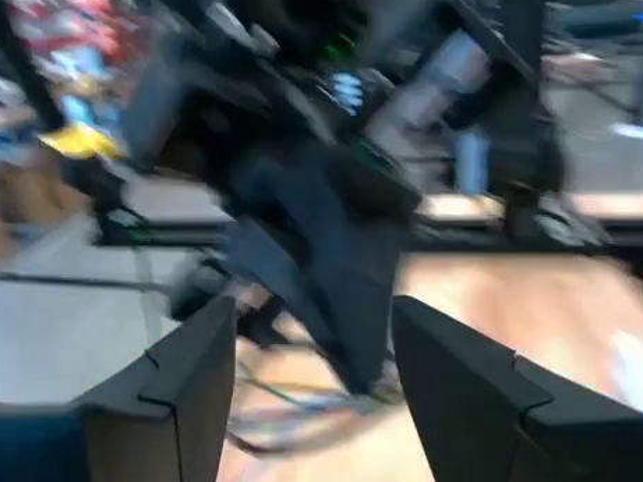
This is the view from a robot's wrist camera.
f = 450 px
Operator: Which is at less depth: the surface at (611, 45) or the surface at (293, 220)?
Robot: The surface at (293, 220)
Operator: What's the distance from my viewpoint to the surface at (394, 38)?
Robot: 15.6 cm
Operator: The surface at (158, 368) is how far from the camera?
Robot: 6.6 cm
